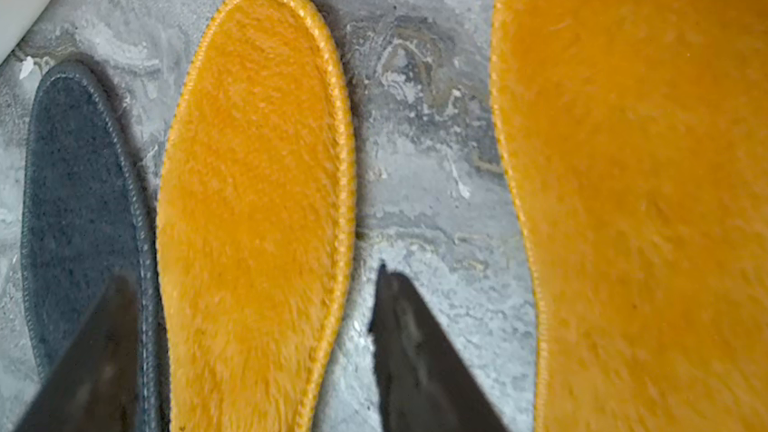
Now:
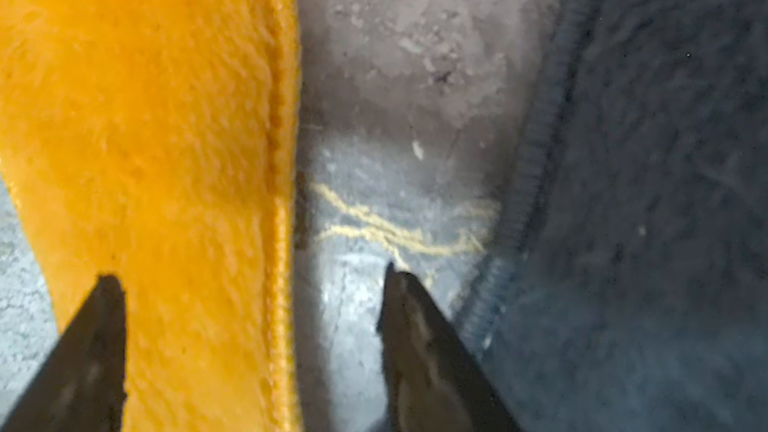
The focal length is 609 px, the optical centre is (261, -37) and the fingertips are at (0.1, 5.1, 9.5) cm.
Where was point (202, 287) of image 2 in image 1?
[746, 364]
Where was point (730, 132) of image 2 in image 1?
out of view
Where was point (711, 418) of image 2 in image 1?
out of view
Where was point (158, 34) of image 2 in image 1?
[738, 128]
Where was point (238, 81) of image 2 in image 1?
out of view
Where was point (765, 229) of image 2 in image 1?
out of view
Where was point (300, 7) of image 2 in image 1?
out of view
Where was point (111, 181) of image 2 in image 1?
[643, 239]
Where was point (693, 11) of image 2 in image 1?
out of view
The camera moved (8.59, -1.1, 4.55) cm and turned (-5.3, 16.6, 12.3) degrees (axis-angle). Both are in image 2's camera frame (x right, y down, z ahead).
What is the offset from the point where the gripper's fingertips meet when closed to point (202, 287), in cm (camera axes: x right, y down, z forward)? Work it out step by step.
In image 1: (746, 364)
Lens distortion: small
Corrected for the turn = (746, 364) rotated by (5.3, -16.6, -12.3) degrees = (544, 159)
Parallax in x = 544 − 202 = 342 px
Pixels from centre = 544 − 261 = 283 px
Depth = (focal length × move right − pixels from centre × move ahead) / parallax = (609 × 8.59 − 283 × 4.55) / 342 = (5231.31 − 1287.65) / 342 = 3943.66 / 342 = 11.5 cm
Right of the camera ≈ -1.1 cm
Down from the camera ≈ 5.7 cm
From the fingertips = (right, down, depth) − fingertips = (-1.1, 5.7, 11.5) − (0.1, 5.1, 9.5) = (-1.2, 0.6, 2.0) cm
Between the fingers? maybe
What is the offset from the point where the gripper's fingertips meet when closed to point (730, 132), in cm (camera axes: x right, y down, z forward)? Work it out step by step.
In image 1: out of view, so can't triangulate
Depth by eye ≈ 9.3 cm
Right of the camera ≈ 7.2 cm
Down from the camera ≈ 2.4 cm
From the fingertips = (right, down, depth) − fingertips = (7.2, 2.4, 9.3) − (0.1, 5.1, 9.5) = (7.1, -2.7, -0.2) cm
Between the fingers? no
